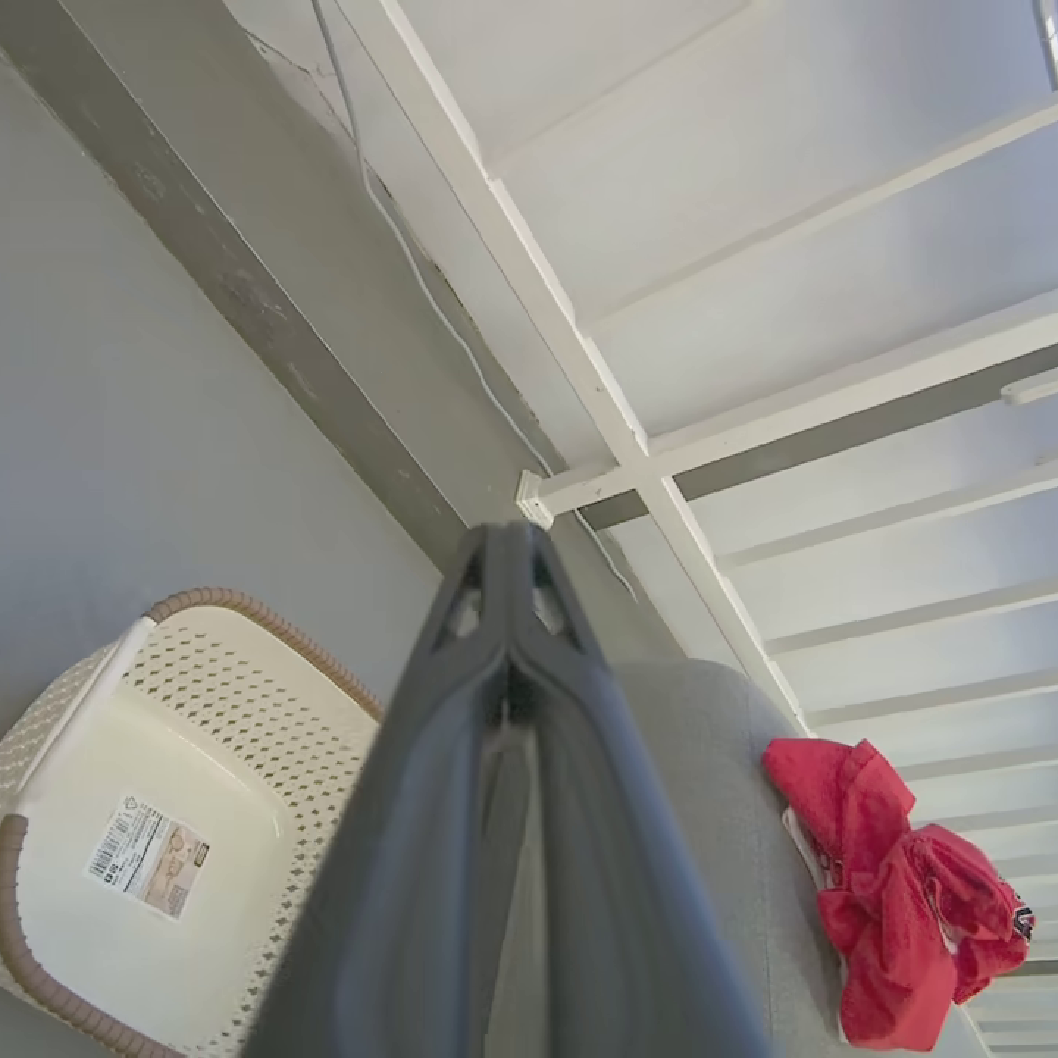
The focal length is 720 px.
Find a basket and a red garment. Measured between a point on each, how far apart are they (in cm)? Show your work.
Basket: at (144, 820), depth ≈ 49.1 cm
Red garment: at (914, 898), depth ≈ 51.1 cm
Difference across the image ≈ 55.3 cm
Depth difference = 51.1 - 49.1 = 2.0 cm
Total distance = sqrt(difference across the image^2 + depth difference^2) = sqrt(55.3^2 + 2.0^2) = 55.3 cm
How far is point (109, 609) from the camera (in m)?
0.525
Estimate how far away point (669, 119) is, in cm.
87.3
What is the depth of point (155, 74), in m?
0.626
